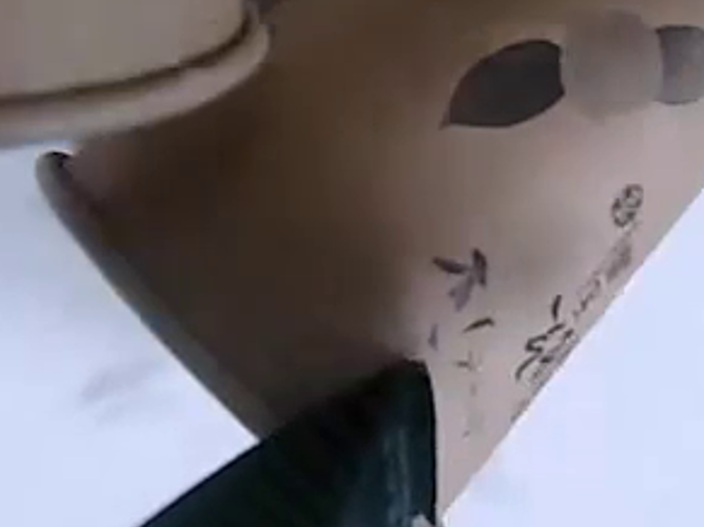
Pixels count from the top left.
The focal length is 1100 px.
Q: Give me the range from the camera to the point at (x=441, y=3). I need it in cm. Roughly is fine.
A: around 13 cm
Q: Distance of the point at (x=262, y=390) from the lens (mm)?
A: around 125 mm
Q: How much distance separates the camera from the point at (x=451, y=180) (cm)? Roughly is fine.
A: around 12 cm
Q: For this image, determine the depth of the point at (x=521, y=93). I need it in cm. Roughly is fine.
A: around 13 cm
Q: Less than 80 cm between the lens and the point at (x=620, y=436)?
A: yes
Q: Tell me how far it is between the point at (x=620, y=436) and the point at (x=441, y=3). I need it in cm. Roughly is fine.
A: around 23 cm
